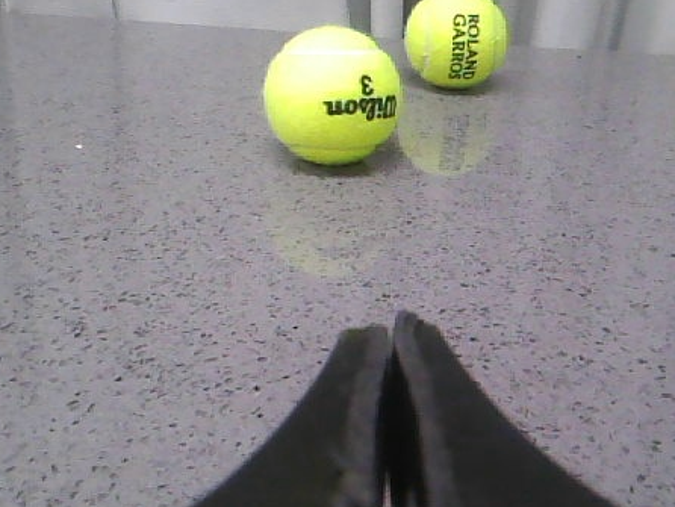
Input: What's the camera-distance offset of the spot at (38, 5) beyond the spot at (77, 432), in centimeters?
Output: 40.7
Input: How much distance separates the camera from the spot at (238, 439), in centimeters?
Output: 21.0
Input: How far does the spot at (64, 176) lie from the point of view of this shot, in centimeters?
Output: 35.5
Input: What is the depth value of the spot at (70, 480), in centimeters?
Output: 19.8
Input: Depth to the spot at (265, 353), please. Use centimeters.
Output: 24.2
Input: What is the distance between the camera and the spot at (209, 155), in centimeters?
Output: 38.1
